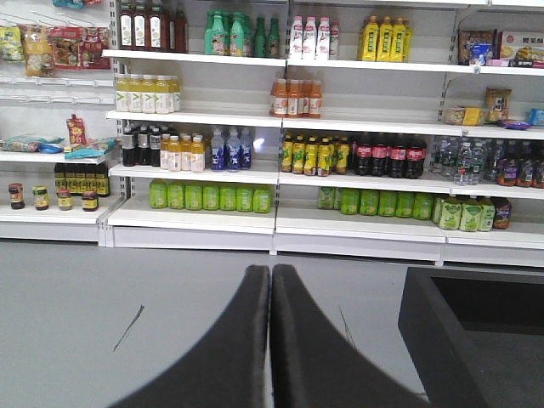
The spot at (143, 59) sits 7.7 ft from the camera.
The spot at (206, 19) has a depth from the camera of 7.5 ft.
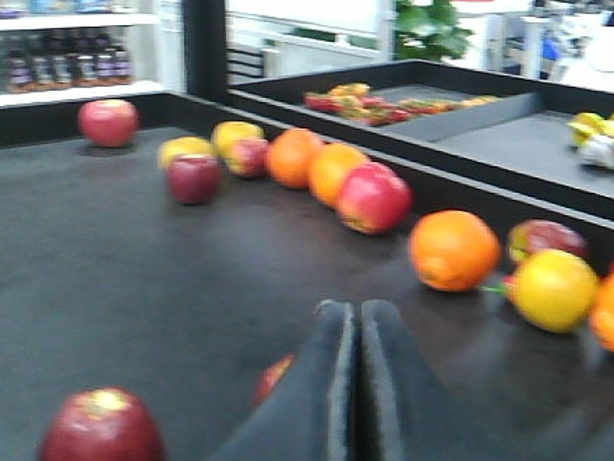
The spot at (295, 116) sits 4.3 ft from the camera.
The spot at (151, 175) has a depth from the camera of 3.7 ft.
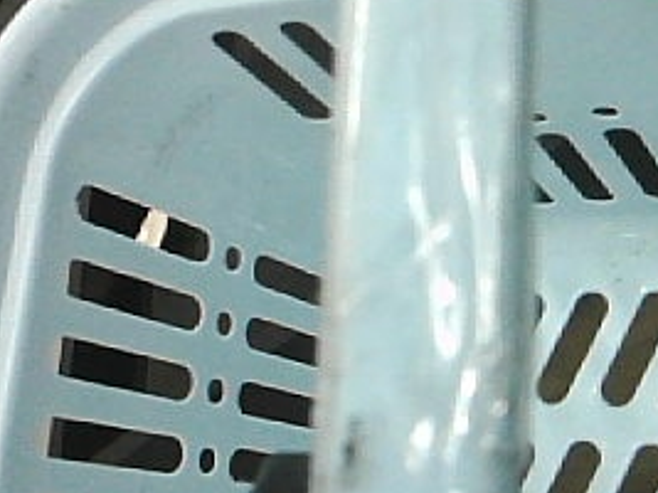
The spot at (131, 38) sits 0.8 ft from the camera.
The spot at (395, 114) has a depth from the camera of 0.3 ft.
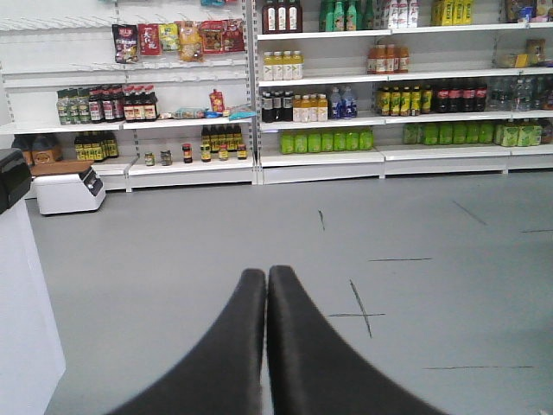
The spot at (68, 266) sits 6.7 ft from the camera.
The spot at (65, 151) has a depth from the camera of 11.0 ft.
